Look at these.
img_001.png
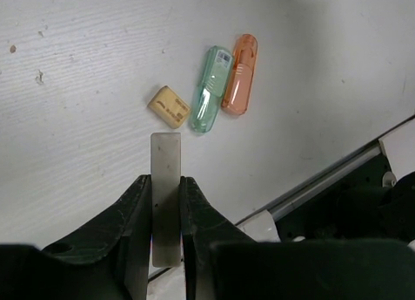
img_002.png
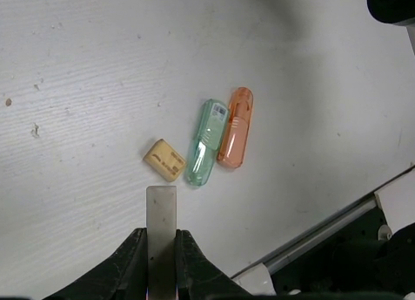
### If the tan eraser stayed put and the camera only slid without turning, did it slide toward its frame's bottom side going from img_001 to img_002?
no

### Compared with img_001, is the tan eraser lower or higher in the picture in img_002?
lower

